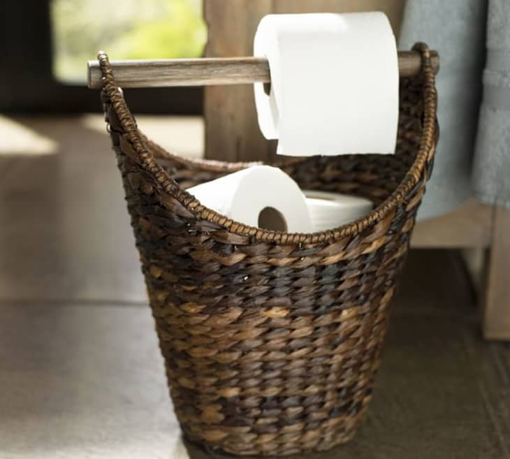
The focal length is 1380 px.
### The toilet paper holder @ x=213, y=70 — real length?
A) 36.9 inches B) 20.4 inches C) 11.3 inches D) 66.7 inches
C) 11.3 inches

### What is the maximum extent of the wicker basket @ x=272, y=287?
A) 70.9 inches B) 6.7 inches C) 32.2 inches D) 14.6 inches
D) 14.6 inches

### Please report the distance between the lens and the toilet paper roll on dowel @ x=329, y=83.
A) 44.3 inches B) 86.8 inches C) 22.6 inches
A) 44.3 inches

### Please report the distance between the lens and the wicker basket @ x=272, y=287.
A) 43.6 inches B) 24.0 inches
A) 43.6 inches

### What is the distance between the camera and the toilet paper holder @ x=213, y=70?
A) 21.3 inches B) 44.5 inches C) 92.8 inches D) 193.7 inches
B) 44.5 inches

